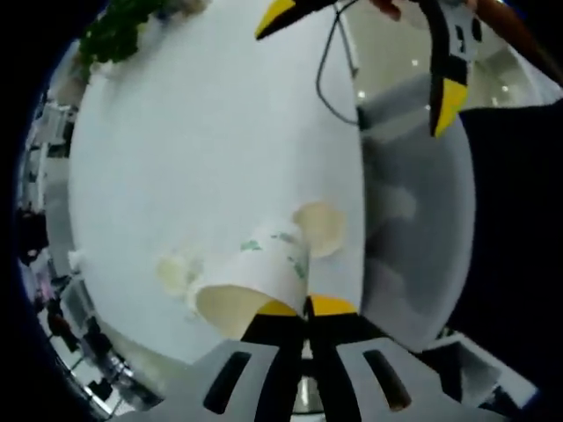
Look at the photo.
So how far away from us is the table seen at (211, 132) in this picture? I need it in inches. 11.2 inches
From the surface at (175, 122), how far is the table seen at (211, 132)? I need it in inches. 4.0 inches
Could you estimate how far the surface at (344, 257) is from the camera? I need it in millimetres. 331 millimetres
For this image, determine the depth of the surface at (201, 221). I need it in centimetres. 30.8 centimetres
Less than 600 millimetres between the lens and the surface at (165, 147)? yes
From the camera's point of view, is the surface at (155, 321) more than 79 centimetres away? no
